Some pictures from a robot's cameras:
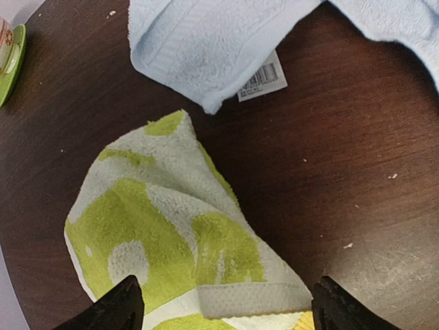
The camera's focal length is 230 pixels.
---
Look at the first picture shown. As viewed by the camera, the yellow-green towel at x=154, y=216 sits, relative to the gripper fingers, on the left.
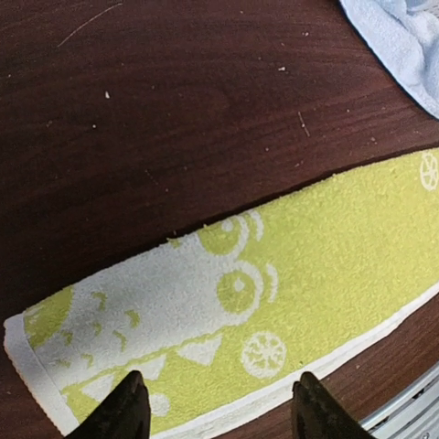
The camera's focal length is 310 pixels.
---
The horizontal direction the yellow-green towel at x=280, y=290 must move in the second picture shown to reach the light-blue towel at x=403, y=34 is right.
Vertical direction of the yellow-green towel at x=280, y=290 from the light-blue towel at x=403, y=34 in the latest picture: down
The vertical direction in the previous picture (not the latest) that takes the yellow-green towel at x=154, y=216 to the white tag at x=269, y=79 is up.
